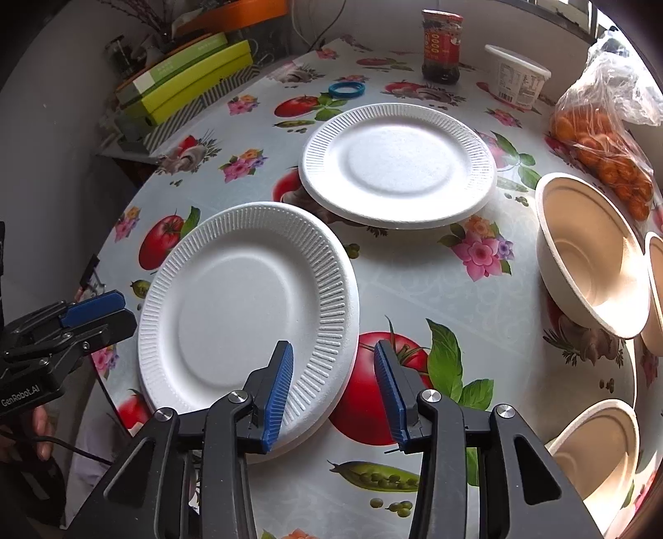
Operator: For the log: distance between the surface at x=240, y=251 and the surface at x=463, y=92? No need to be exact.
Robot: Measured point to point, the surface at x=240, y=251 and the surface at x=463, y=92 are 0.40 m apart.
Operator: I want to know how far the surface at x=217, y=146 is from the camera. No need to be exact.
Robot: Looking through the camera, the surface at x=217, y=146 is about 0.28 m away.
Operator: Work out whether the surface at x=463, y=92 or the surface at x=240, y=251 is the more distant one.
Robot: For the surface at x=463, y=92 versus the surface at x=240, y=251, the deeper object is the surface at x=463, y=92.
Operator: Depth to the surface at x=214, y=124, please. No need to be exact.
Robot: The estimated depth of the surface at x=214, y=124 from the camera is 0.31 m.
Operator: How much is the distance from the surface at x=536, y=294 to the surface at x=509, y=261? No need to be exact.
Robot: The distance of the surface at x=536, y=294 from the surface at x=509, y=261 is about 0.03 m.
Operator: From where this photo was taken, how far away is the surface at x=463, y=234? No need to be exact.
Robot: The estimated depth of the surface at x=463, y=234 from the camera is 0.17 m.
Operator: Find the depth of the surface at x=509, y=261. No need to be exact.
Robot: In camera coordinates, the surface at x=509, y=261 has a depth of 0.15 m.
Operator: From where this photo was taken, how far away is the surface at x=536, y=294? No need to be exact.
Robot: In camera coordinates, the surface at x=536, y=294 has a depth of 0.14 m.
